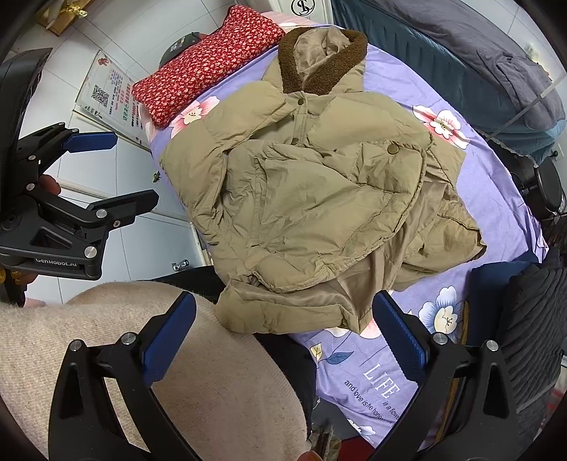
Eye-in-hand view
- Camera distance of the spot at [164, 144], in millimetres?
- 537mm
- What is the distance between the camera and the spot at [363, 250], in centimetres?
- 23.1cm
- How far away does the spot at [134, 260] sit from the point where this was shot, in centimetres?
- 72.1cm
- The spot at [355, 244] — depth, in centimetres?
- 24.0cm
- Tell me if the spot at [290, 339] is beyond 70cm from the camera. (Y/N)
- N
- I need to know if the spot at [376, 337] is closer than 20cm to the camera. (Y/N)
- N
